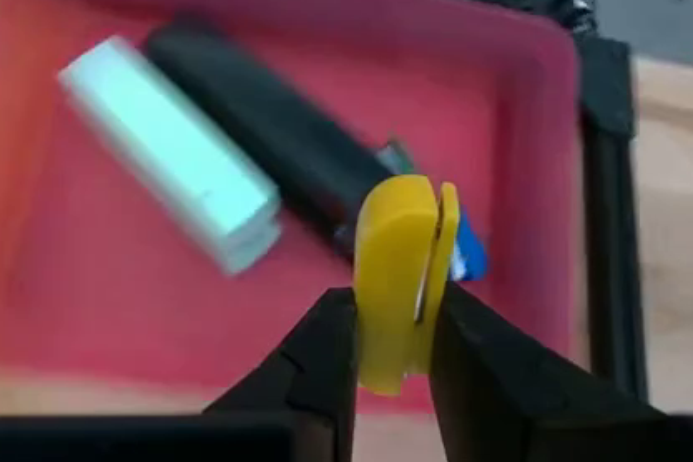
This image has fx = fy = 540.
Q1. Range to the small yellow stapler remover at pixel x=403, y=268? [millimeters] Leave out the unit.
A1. 87

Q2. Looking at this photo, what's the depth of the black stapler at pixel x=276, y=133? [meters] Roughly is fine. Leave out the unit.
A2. 0.25

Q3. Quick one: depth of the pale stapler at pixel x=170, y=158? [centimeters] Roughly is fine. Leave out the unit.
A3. 23

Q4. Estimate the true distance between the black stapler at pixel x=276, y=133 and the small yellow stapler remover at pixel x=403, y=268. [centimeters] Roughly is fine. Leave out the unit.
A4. 17

